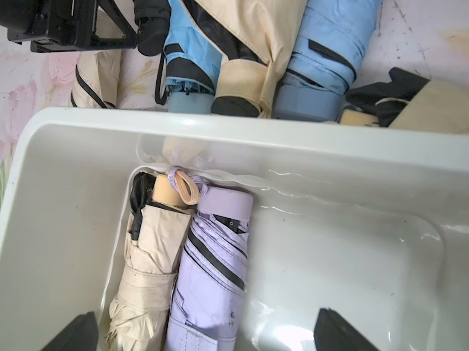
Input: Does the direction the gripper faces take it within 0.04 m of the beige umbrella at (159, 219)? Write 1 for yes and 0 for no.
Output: 0
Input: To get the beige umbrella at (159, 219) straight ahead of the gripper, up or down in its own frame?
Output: down
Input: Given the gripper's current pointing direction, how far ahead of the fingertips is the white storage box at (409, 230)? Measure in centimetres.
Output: 10.0 cm
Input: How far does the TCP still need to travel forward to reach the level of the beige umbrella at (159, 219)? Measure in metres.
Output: 0.125 m
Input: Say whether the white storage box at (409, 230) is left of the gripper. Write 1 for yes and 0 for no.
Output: 0
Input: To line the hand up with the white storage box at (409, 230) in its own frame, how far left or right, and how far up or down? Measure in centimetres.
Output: 15.9 cm right / 3.2 cm down
